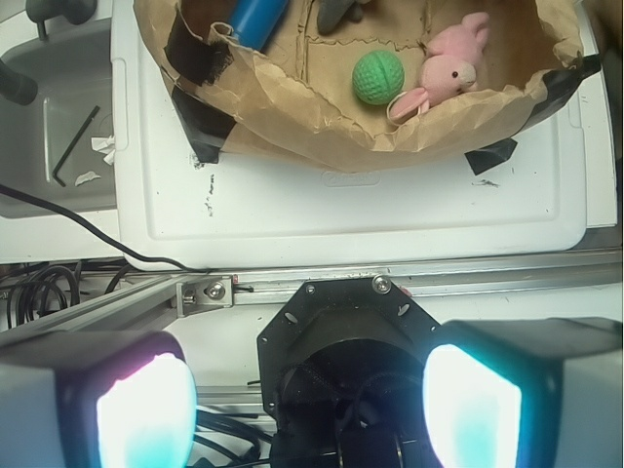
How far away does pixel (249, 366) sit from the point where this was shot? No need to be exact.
30 centimeters.
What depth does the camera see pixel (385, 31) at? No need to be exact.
I'd estimate 27 centimeters.
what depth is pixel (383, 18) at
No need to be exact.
Maybe 26 centimeters.
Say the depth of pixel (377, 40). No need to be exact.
I'd estimate 27 centimeters.
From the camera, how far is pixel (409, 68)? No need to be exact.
Somewhere near 26 centimeters.
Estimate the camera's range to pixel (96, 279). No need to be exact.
Depth: 32 centimeters.
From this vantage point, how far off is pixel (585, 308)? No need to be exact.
27 centimeters.
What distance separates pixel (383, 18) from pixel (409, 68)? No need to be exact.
roughly 5 centimeters
